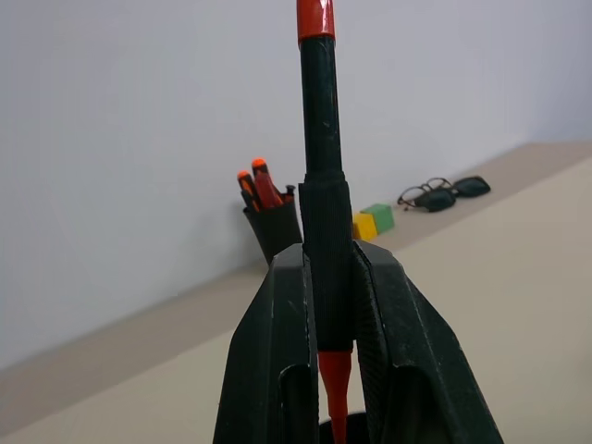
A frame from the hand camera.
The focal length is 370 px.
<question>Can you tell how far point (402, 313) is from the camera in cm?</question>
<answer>Estimated at 6.6 cm.</answer>
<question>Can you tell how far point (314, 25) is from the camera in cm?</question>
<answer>Estimated at 8.9 cm.</answer>
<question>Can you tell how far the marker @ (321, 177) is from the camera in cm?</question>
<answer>Estimated at 9.0 cm.</answer>
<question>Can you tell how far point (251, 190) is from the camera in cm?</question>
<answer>Estimated at 54.3 cm.</answer>
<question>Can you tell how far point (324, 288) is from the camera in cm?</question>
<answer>Estimated at 9.0 cm.</answer>
